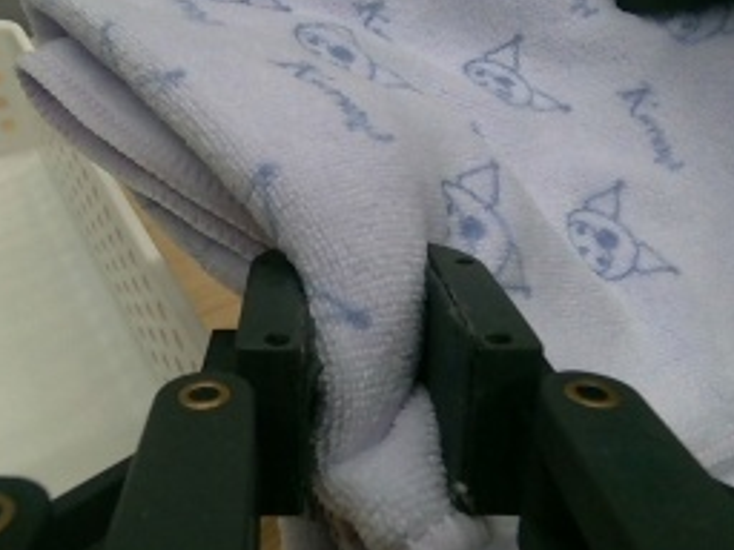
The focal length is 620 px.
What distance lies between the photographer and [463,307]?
8.6 centimetres

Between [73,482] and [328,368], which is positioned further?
[73,482]

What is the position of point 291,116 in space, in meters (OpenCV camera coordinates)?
(-0.013, -0.026, 0.102)

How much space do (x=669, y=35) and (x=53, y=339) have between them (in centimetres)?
27.2

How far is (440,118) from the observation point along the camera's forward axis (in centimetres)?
13.6

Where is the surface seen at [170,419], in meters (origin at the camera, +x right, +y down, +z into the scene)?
(-0.021, 0.015, 0.064)

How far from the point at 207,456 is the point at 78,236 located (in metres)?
0.31

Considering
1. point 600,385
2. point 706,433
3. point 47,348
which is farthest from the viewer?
point 47,348

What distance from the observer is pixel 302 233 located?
0.299 feet

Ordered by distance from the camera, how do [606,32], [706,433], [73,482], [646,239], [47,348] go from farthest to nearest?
[47,348] > [73,482] > [606,32] > [646,239] > [706,433]

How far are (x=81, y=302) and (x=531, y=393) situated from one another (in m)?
0.27

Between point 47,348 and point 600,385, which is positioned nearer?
point 600,385

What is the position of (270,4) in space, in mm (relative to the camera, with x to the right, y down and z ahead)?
(-23, -66, 147)

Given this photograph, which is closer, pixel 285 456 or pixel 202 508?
pixel 202 508

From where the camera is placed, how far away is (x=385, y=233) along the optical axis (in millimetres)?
95

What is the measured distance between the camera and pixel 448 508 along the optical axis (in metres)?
0.09

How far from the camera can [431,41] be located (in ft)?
0.55

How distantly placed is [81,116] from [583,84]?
130mm

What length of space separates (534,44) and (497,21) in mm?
12

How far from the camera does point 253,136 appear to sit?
93mm

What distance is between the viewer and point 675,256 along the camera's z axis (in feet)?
0.52

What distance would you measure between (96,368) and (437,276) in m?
0.23

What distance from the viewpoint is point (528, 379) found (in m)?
0.08
